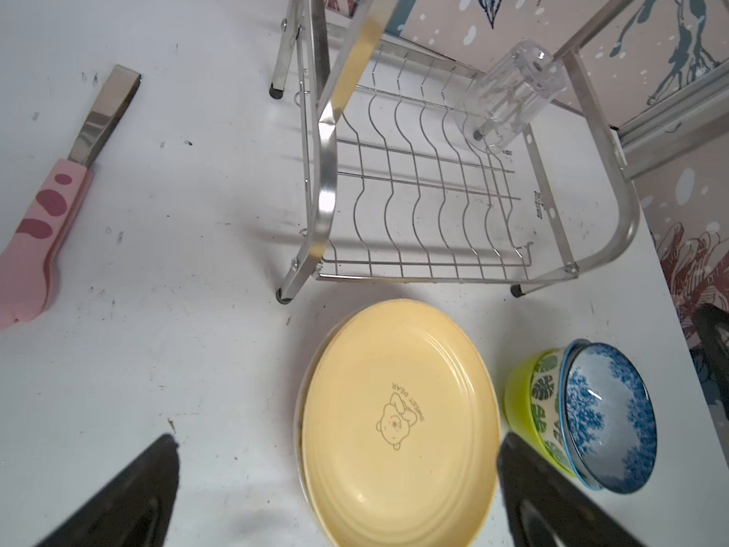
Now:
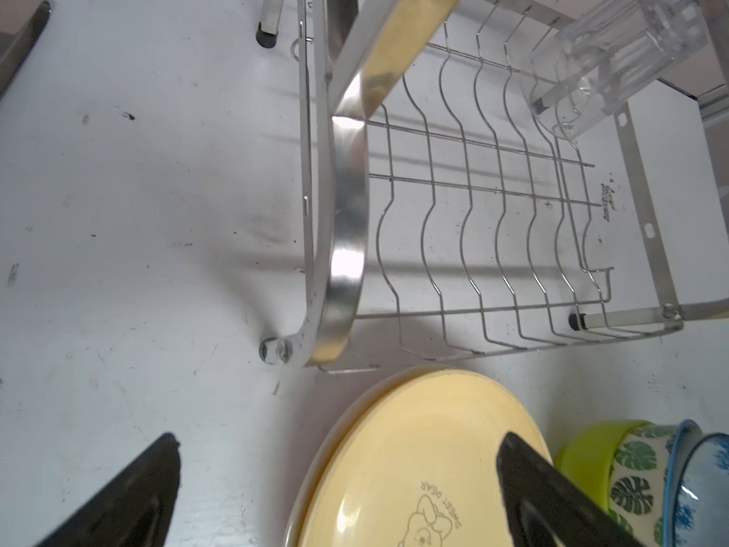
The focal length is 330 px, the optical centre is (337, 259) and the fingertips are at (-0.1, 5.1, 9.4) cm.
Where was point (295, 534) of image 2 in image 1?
[300, 410]
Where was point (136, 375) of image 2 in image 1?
[196, 305]
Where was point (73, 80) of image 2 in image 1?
[154, 121]
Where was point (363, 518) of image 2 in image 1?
[348, 400]
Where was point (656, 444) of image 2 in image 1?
[559, 354]
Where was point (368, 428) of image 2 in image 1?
[346, 333]
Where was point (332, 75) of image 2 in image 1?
[315, 103]
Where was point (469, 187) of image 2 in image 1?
[417, 183]
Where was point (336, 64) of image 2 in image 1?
[320, 100]
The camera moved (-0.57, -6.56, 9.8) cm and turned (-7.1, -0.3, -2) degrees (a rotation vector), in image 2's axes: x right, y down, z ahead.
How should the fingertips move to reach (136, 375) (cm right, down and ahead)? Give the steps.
Same point in image 1: (196, 305)
Lens distortion: small
Without the rotation = (196, 305) rotated by (7.1, 0.3, 2) degrees = (198, 259)
Shift in y = 259 − 375 = -116 px
Pixels from centre = 259 − 259 = 0 px
Depth = (focal length × move down − pixels from centre × move ahead) ÷ shift = (330 × (-6.56) − 0 × 9.8) ÷ (-116) = (-2164.8 − 0) ÷ (-116) = -2164.8 ÷ (-116) = 18.7 cm
Right of the camera ≈ -11.4 cm
Down from the camera ≈ 6.1 cm
Offset = (right, down, depth) − fingertips = (-11.4, 6.1, 18.7) − (-0.1, 5.1, 9.4) = (-11.3, 1.0, 9.3) cm
Between the fingers? no
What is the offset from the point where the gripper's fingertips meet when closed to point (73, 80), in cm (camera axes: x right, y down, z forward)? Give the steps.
Same point in image 1: (154, 121)
Lens distortion: small
Without the rotation = (154, 121) rotated by (7.1, 0.3, 2) degrees = (151, 64)
Shift in x = 151 − 73 = 78 px
Pixels from centre = 151 − 337 = -186 px
Depth = (focal length × move right − pixels from centre × move ahead) ÷ shift = (330 × (-0.57) − (-186) × 9.8) ÷ 78 = (-188.1 − (-1822.8)) ÷ 78 = 1634.7 ÷ 78 = 21.0 cm
Right of the camera ≈ -16.9 cm
Down from the camera ≈ -10.8 cm
Offset = (right, down, depth) − fingertips = (-16.9, -10.8, 21.0) − (-0.1, 5.1, 9.4) = (-16.8, -15.9, 11.6) cm
Between the fingers? no
